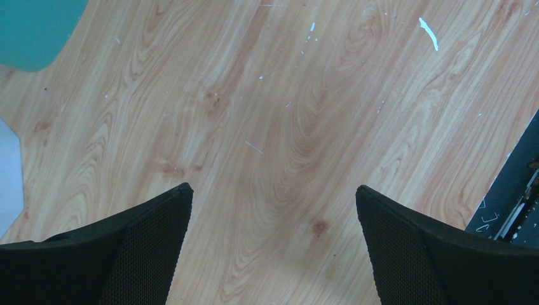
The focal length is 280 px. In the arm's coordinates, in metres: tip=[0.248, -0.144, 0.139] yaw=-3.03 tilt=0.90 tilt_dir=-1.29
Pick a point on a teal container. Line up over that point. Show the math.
Teal container: pixel (38, 21)
Going straight down, the gripper lands at: (301, 175)
Gap right in the picture ≈ -0.279 m
Gap up in the picture ≈ 0.160 m
Picture right, in the arm's axes = (cos(yaw), sin(yaw)) = (cos(-3.03), sin(-3.03)) = (-0.994, -0.111)
Picture up, in the arm's axes = (-sin(yaw), cos(yaw)) = (0.111, -0.994)
Move = gap right × picture right + gap up × picture up = -0.279 × (-0.994, -0.111) + 0.160 × (0.111, -0.994) = (0.295, -0.128) m
Goal = tip + move = (0.248, -0.144) + (0.295, -0.128) = (0.543, -0.272) m
Distance to move = √(0.295² + (-0.128)²) = 0.322 m
Lined up to begin with (within 0.02 m)? 0.322 ≥ 0.02, so no
